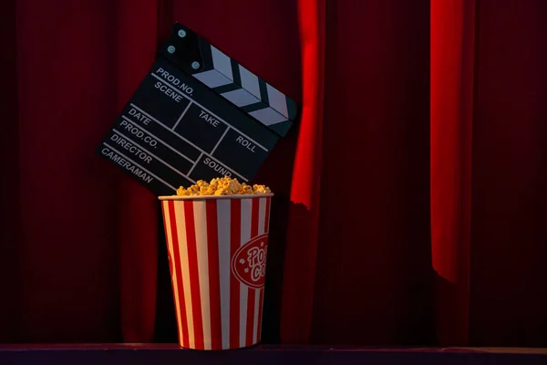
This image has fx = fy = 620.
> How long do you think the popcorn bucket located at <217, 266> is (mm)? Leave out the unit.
189
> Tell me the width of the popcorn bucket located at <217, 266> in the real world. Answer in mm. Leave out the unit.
117
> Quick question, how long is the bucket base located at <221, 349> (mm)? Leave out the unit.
101
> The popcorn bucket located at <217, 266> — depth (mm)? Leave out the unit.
758
